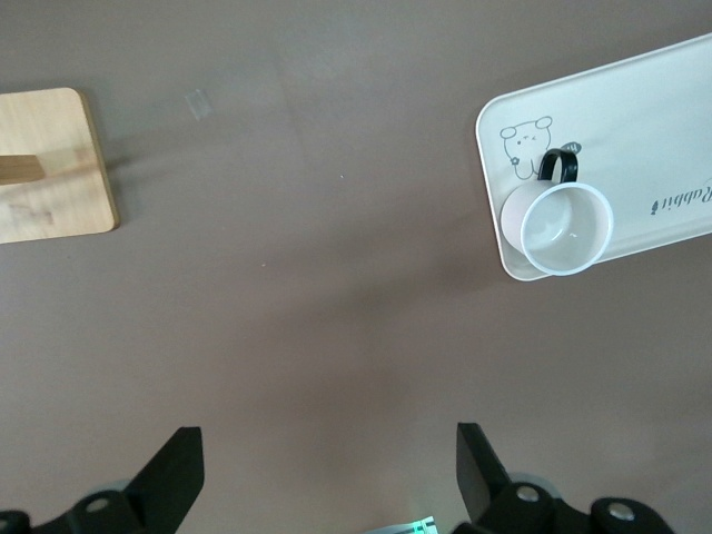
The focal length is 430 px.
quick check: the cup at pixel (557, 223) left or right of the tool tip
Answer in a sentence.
To grasp the cup at pixel (557, 223), the jaws have to slide right.
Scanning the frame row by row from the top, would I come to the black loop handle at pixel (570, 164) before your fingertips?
Yes.
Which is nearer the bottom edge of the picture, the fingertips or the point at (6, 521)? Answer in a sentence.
The point at (6, 521) is nearer the bottom of the picture than the fingertips.
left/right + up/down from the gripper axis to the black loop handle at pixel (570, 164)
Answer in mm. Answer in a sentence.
The gripper should go 218 mm to the right and 146 mm up.
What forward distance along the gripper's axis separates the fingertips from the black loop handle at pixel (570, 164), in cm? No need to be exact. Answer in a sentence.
Along the tool axis, the black loop handle at pixel (570, 164) sits beyond the tool tip by 27 cm.
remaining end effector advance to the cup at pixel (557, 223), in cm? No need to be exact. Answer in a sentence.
The forward offset of the cup at pixel (557, 223) from the gripper's fingertips along the gripper's axis is 36 cm.
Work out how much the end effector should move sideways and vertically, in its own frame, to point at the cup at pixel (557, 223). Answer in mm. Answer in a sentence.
The gripper should go 247 mm to the right and 90 mm up.
